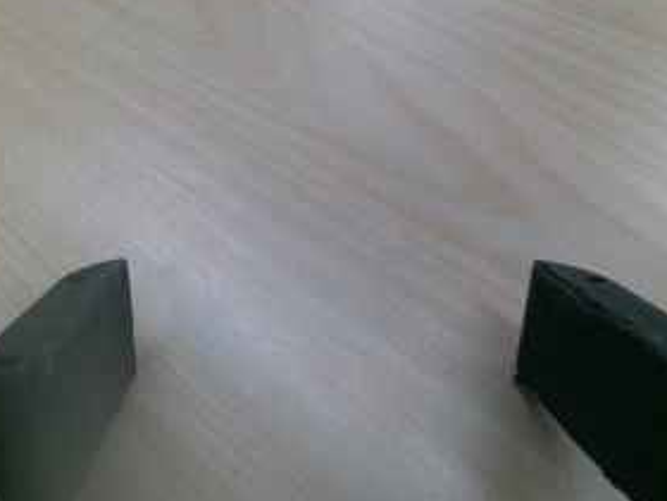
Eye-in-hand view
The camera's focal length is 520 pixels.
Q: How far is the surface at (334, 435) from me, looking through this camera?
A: 96 mm.
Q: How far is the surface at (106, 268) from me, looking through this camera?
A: 82 mm.
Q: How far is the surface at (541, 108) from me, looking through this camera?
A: 144 mm.
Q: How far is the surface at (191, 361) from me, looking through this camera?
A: 101 mm.
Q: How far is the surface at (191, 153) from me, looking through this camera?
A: 127 mm.
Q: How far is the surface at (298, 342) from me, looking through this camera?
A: 105 mm.
